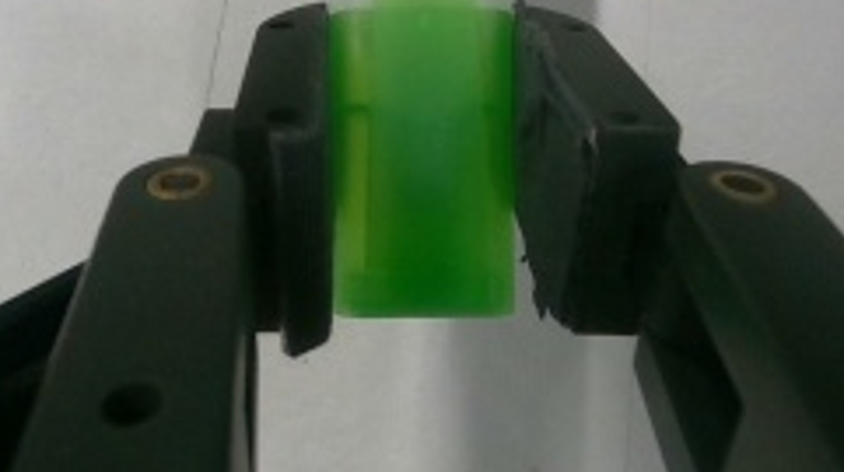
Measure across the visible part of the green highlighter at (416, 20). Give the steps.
Physical span ~ 2.1 cm
Edge pixels: (334, 22), (509, 19)
Span in pixels = sqrt((509 - 334)**2 + (22 - 19)**2) = 175 px
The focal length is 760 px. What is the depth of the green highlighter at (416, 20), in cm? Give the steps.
Distance from the camera = focal length * physical span / span in pixels = 760 * 2.1 / 175 = 9.1 cm
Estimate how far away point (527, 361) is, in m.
0.144
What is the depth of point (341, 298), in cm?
9.4
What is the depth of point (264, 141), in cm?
8.1
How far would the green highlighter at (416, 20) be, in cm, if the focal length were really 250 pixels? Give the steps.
Distance from the camera = focal length * physical span / span in pixels = 250 * 2.1 / 175 = 3.0 cm
